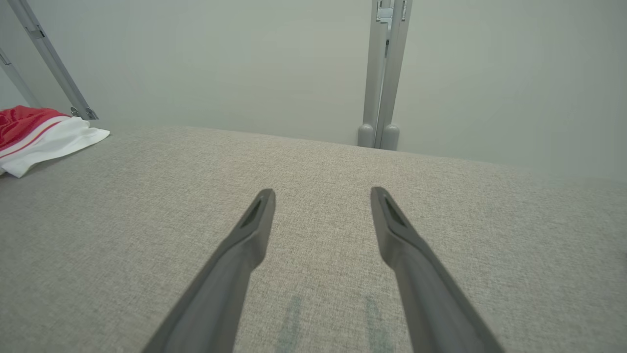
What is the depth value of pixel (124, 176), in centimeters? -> 26.2cm.
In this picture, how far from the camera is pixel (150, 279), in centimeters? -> 16.4cm.
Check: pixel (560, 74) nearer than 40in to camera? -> Yes.
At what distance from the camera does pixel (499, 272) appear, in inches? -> 6.2in.
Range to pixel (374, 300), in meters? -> 0.146m.
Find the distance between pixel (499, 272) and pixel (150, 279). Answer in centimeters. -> 23.9cm.
